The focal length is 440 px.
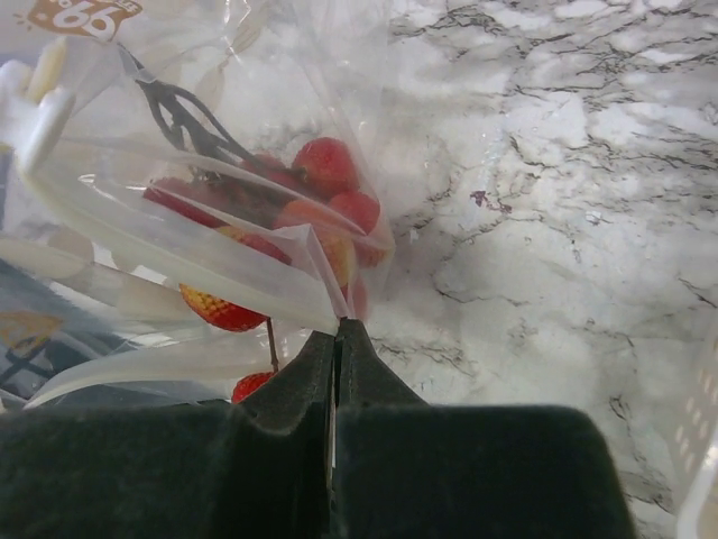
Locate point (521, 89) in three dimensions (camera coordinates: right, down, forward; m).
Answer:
(0.089, -0.103, 0.246)

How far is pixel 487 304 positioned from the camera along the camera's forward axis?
26.0 cm

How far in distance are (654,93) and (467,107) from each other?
0.095 m

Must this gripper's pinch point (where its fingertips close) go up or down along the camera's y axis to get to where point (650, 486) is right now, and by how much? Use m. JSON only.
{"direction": "down", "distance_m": 0.092}

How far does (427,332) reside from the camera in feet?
0.911

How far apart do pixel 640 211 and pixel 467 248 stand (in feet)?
0.298

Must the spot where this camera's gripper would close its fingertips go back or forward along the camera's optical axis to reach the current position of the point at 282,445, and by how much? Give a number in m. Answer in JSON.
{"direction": "back", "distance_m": 0.106}

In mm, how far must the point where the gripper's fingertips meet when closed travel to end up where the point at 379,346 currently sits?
148

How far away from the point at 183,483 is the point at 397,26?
30.1 centimetres

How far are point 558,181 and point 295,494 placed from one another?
0.756 feet

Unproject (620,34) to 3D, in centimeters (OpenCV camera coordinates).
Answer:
(13.3, -12.2, 22.3)

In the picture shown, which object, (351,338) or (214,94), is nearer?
(351,338)

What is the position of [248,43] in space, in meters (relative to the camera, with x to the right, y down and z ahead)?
(-0.084, -0.170, 0.323)

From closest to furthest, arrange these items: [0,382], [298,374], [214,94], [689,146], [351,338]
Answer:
[298,374] < [351,338] < [689,146] < [214,94] < [0,382]

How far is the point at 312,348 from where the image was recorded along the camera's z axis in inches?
4.44

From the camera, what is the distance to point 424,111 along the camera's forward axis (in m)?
0.271

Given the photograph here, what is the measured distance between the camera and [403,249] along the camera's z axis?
28.2cm

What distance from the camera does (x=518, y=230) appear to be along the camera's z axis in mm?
250

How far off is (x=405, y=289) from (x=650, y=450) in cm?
15.8

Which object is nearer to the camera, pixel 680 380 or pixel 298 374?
pixel 298 374

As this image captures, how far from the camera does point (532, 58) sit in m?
0.242

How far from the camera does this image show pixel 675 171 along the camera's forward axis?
0.215 m

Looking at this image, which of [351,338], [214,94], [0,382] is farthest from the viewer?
[0,382]

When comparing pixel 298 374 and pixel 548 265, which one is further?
pixel 548 265

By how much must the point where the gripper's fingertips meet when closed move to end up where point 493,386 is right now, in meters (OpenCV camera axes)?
(0.084, 0.048, 0.112)

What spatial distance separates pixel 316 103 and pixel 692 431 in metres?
0.280

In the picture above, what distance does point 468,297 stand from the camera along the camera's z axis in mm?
265
